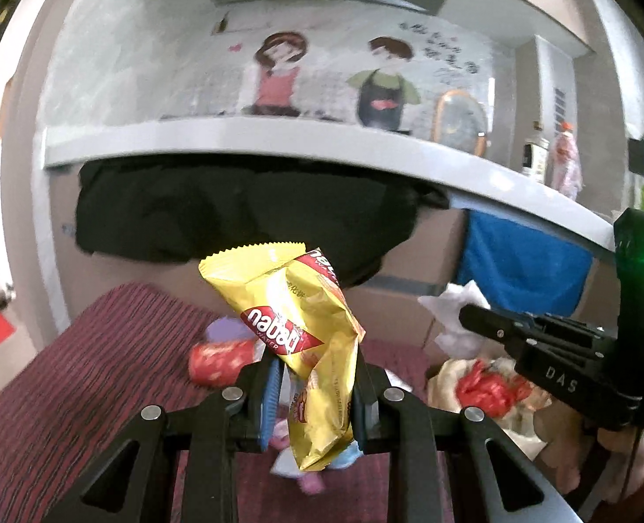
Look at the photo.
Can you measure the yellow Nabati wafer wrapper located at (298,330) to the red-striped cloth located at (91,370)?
37.1cm
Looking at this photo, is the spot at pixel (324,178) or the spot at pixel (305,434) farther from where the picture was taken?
the spot at pixel (324,178)
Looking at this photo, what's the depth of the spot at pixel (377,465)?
22.8cm
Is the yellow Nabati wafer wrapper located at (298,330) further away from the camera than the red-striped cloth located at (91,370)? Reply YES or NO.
NO
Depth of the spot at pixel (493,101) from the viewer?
75.9cm
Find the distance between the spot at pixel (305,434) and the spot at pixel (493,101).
118.0cm
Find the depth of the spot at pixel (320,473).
21.4cm
